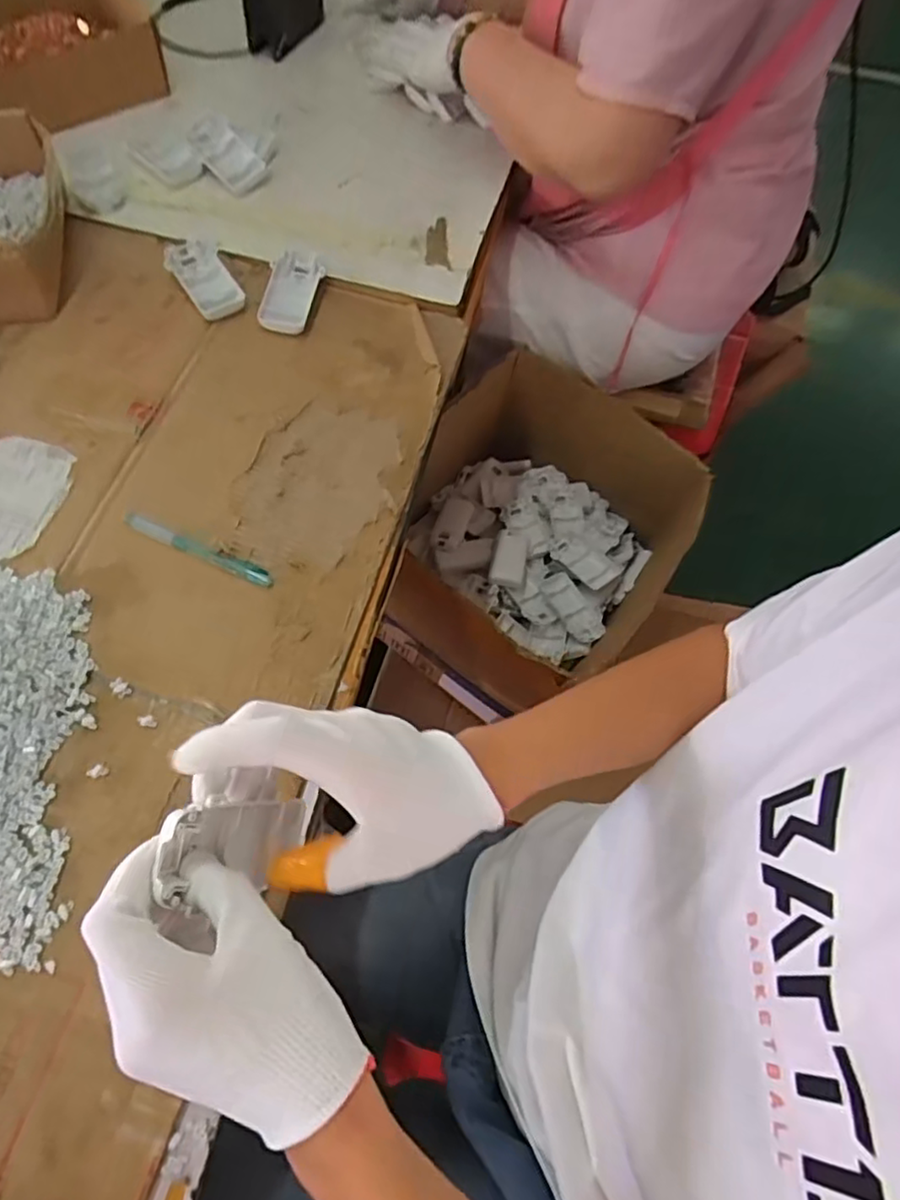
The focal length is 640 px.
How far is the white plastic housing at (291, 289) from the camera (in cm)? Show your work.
Endpoints: (304, 254), (277, 333)
Actual span ≈ 8.1 cm
Span in pixels = sqrt((304 - 277)^2 + (333 - 254)^2) = 83 px
Distance from the camera = focal length * actual span / span in pixels = 640 * 8.1 / 83 = 62.5 cm
